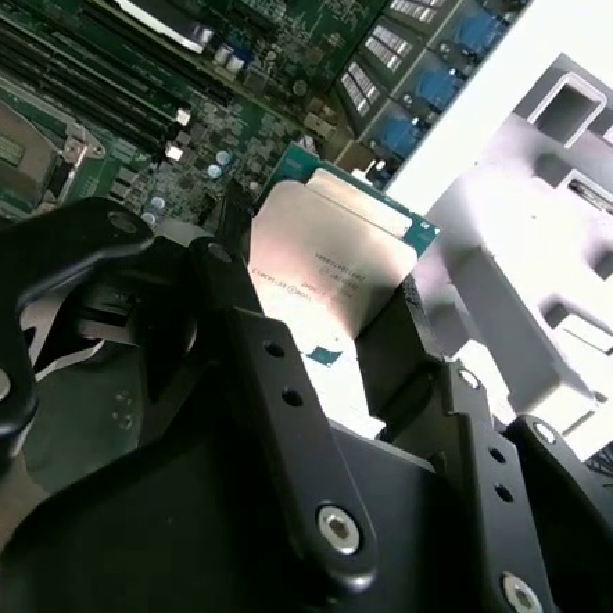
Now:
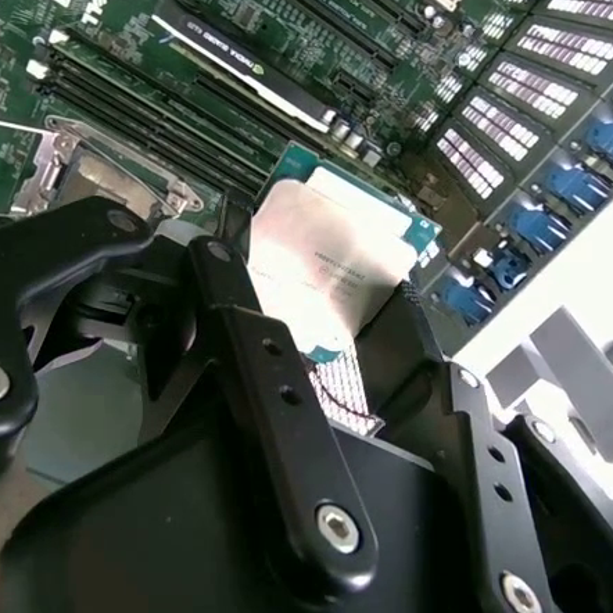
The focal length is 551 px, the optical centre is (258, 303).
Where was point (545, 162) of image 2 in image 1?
[415, 69]
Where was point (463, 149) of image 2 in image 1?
[359, 77]
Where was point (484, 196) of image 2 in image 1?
[363, 115]
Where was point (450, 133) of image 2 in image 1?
[352, 66]
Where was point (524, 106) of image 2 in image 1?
[410, 21]
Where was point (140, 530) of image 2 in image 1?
on the gripper
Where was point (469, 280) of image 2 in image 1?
hidden
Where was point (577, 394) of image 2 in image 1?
[497, 348]
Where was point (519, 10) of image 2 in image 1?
out of view
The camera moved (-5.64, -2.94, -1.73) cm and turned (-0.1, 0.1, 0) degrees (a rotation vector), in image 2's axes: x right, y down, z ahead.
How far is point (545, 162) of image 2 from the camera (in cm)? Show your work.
Match in image 1: (415, 69)
Lens distortion: small
With the camera's turn undone = (415, 69) rotated by (0.1, -0.1, 0) degrees = (414, 68)
Disparity in x = 414 - 545 = -131 px
Pixels from centre = 414 - 258 = 156 px
Depth = (focal length * move right - pixels from centre * move ahead) / disparity = (551 * (-5.64) - 156 * (-1.73)) / (-131) = (-3107.64 - (-269.88)) / (-131) = -2837.76 / (-131) = 21.7 cm
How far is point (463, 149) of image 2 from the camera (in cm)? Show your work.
Match in image 1: (359, 77)
Lens distortion: small
With the camera's turn undone = (359, 77) rotated by (0.1, -0.1, 0) degrees = (358, 76)
Disparity in x = 358 - 463 = -105 px
Pixels from centre = 358 - 258 = 100 px
Depth = (focal length * move right - pixels from centre * move ahead) / disparity = (551 * (-5.64) - 100 * (-1.73)) / (-105) = (-3107.64 - (-173)) / (-105) = -2934.64 / (-105) = 27.9 cm
